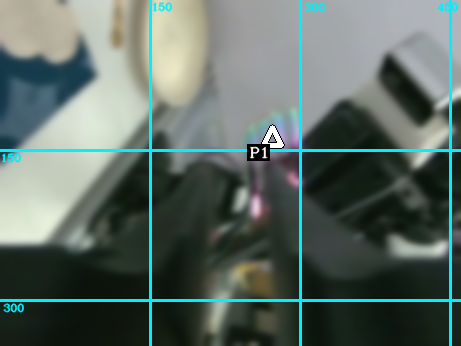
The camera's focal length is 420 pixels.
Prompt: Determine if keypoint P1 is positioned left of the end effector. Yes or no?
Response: No

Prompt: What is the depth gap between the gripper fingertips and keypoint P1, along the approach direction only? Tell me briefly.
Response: 1.2 cm.

